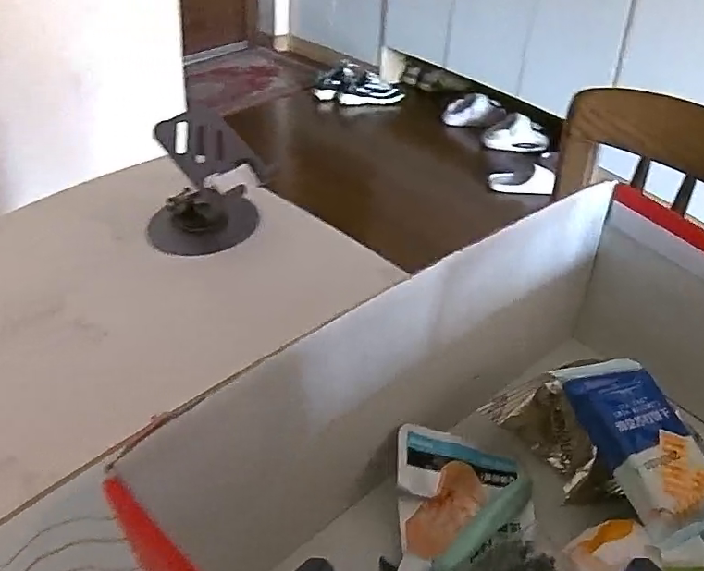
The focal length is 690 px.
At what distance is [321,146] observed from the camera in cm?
219.3

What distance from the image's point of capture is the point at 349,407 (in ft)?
0.89

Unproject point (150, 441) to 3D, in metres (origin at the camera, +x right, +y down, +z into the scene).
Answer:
(-0.062, 0.045, 0.200)

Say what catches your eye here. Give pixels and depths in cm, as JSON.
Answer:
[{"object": "cardboard box", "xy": [487, 309], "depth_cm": 31.1}]

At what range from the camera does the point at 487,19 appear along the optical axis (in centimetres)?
208.4

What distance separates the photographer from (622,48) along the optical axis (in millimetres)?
1756

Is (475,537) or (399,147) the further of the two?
(399,147)

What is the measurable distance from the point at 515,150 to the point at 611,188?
1888mm

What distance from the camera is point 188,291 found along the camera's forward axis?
0.43 meters

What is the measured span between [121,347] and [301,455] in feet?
0.59

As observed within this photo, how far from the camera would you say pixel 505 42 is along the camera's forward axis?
2065 mm

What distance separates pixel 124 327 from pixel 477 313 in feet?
0.72

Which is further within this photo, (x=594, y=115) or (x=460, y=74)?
(x=460, y=74)

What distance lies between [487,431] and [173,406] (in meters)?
0.16

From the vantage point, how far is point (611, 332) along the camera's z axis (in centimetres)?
36.6

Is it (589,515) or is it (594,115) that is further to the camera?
(594,115)

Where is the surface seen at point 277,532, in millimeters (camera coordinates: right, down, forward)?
(-33, 98, 268)

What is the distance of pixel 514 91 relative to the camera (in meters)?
2.12
